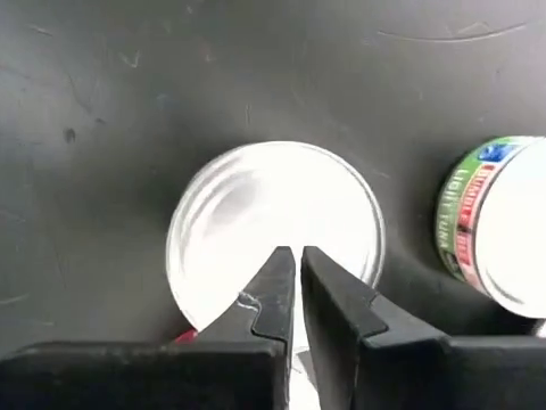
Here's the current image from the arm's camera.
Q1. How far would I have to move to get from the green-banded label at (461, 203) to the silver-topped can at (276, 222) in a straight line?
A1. 88 mm

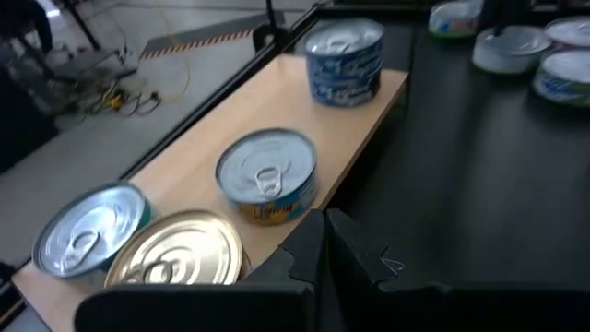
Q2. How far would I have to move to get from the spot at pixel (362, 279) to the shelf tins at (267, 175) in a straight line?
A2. 181 mm

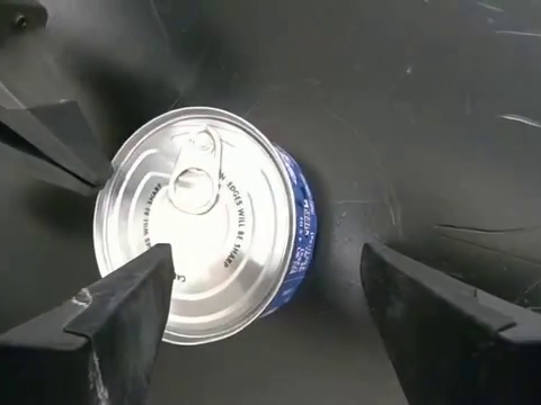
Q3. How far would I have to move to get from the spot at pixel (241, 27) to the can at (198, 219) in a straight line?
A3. 98 mm

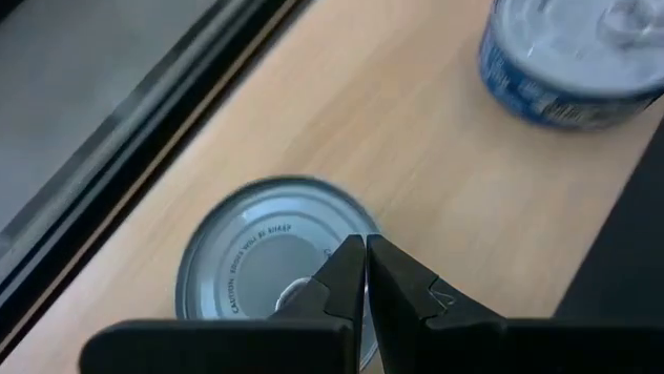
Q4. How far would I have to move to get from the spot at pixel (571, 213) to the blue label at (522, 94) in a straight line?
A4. 56 mm

